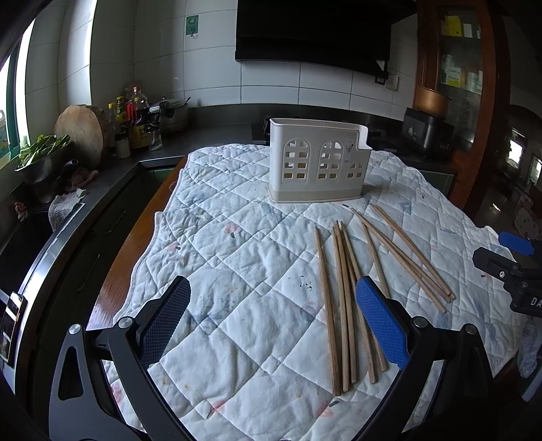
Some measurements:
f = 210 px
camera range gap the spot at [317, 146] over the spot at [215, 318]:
12 cm
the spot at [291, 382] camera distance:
15 cm
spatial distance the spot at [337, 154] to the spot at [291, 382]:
34 cm
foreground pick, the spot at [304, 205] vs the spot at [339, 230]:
the spot at [339, 230]
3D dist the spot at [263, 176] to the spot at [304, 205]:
15 cm
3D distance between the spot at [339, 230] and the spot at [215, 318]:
22 cm
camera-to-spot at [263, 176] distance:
47 cm
